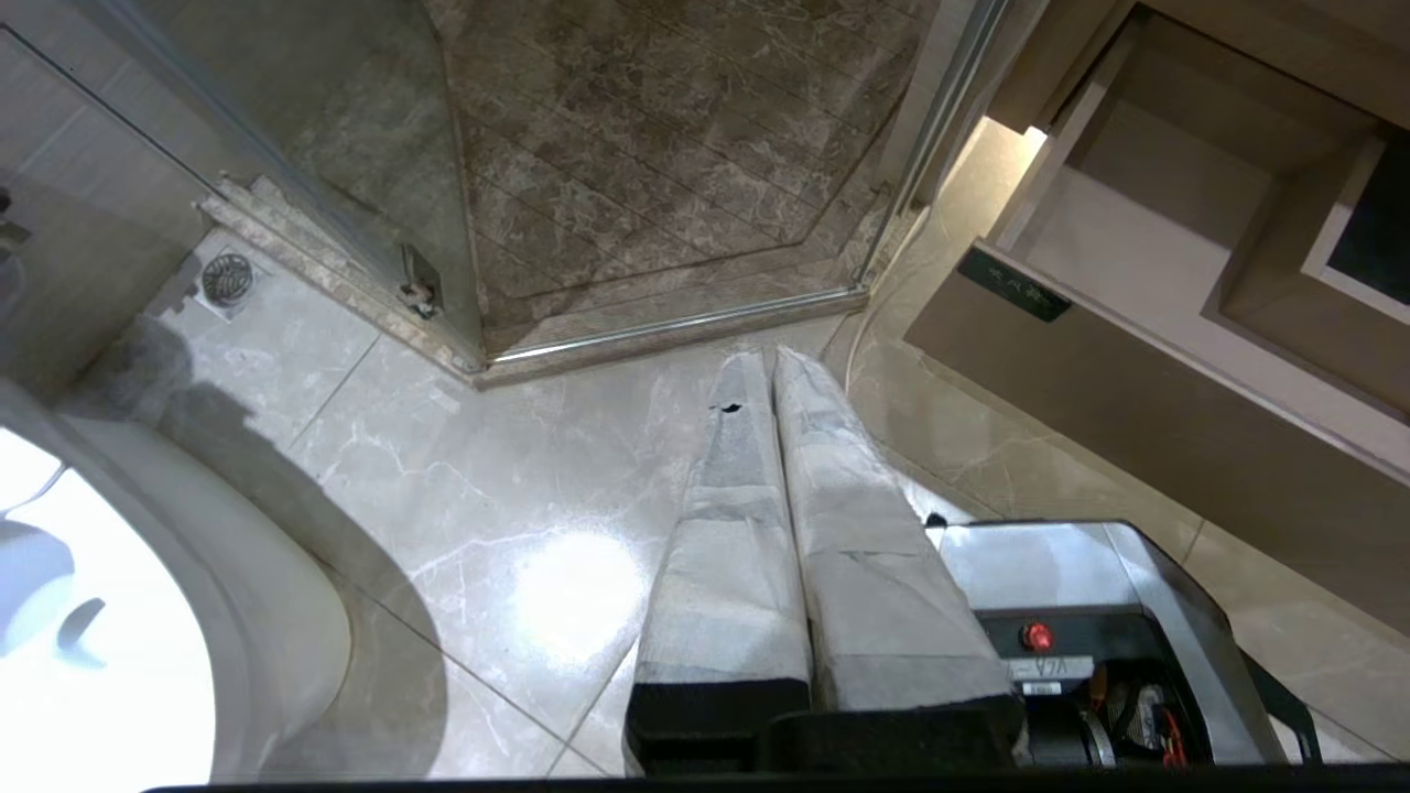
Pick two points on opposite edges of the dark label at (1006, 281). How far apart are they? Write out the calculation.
True size ~ 9.2 cm
Endpoints: (964, 257), (1061, 314)
Apparent size = sqrt((1061 - 964)**2 + (314 - 257)**2) = 113 px
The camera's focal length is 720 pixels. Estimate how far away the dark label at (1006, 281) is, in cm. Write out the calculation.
Depth = focal length * true size / apparent size = 720 * 9.2 / 113 = 58.6 cm
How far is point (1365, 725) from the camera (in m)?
0.946
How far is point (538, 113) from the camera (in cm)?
107.2
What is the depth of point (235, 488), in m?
0.942
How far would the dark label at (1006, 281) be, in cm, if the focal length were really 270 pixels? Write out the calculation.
Depth = focal length * true size / apparent size = 270 * 9.2 / 113 = 22.0 cm
